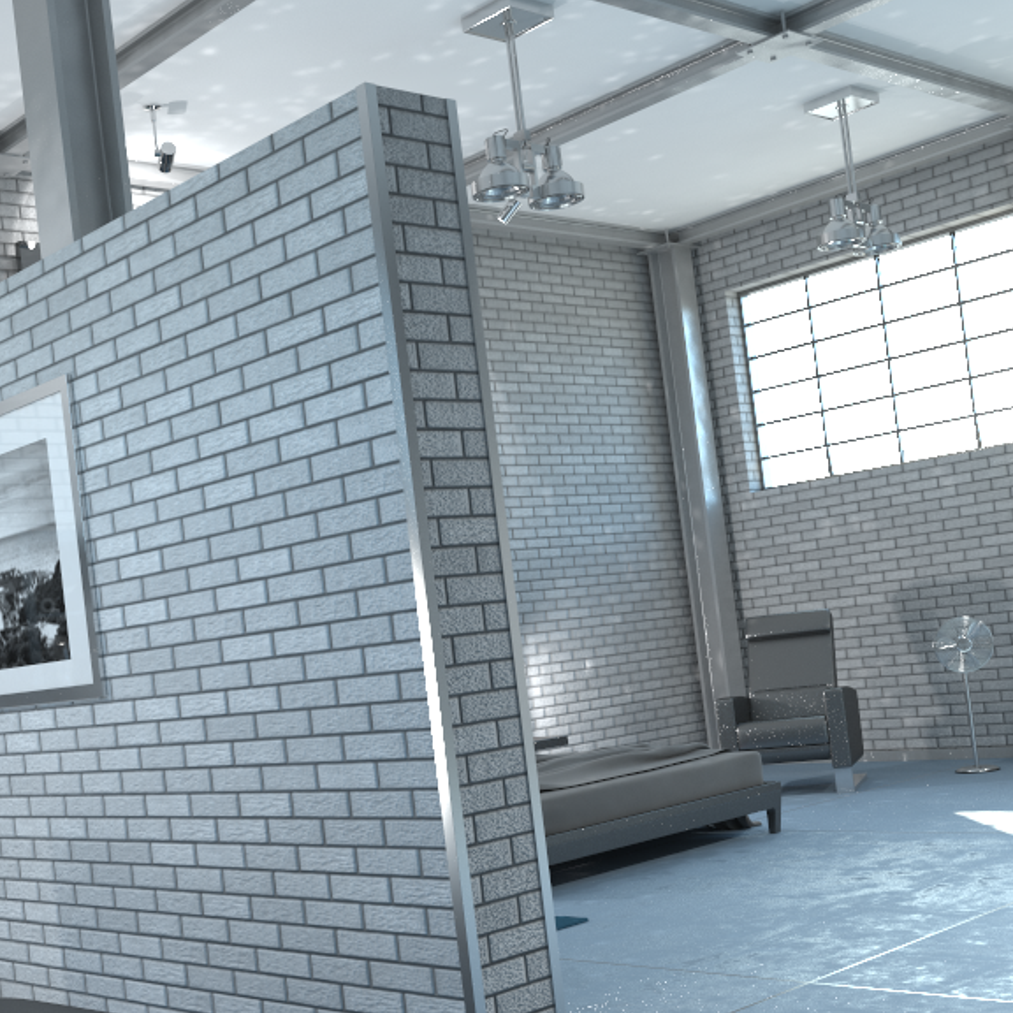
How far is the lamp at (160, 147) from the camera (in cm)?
786.9
